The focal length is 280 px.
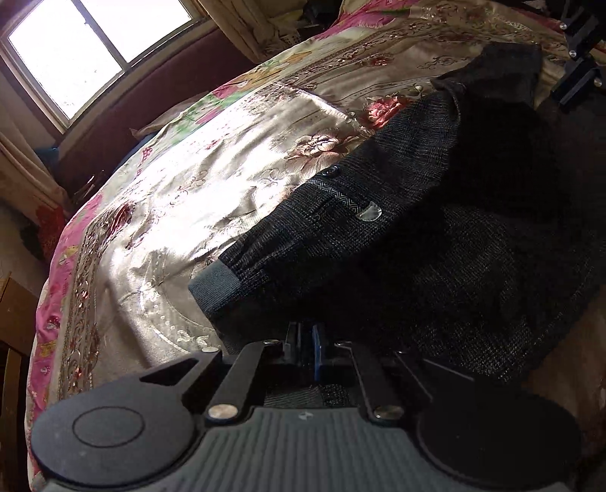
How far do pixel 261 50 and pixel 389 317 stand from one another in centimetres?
211.7

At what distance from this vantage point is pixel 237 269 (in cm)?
21.5

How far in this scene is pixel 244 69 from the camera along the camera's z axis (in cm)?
163.1

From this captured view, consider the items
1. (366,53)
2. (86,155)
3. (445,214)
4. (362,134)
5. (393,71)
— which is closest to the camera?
(445,214)

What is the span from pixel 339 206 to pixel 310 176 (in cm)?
12.7

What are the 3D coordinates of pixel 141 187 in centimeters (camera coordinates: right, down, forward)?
(-38.3, -17.3, 56.8)

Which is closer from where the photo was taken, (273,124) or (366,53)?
(273,124)

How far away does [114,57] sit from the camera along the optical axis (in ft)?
4.295

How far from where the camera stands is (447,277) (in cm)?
16.8

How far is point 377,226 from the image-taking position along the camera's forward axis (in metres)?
0.192

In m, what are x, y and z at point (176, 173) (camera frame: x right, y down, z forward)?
(-0.254, -0.173, 0.501)

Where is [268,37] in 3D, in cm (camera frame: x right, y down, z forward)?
(-26.1, -158.9, 154.1)

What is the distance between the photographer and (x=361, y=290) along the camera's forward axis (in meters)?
0.186

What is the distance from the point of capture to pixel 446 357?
14.6 centimetres

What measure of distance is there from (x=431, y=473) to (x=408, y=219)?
18.3 centimetres

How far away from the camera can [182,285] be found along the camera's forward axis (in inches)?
11.14

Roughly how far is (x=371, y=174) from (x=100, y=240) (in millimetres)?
592

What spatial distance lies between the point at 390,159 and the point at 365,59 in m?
0.489

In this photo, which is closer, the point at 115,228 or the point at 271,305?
the point at 271,305

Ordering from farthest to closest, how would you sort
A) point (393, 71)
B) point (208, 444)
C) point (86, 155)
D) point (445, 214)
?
1. point (86, 155)
2. point (393, 71)
3. point (445, 214)
4. point (208, 444)

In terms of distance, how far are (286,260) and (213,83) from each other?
1963 millimetres

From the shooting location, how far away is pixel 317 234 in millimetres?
204

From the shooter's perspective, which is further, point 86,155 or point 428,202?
point 86,155
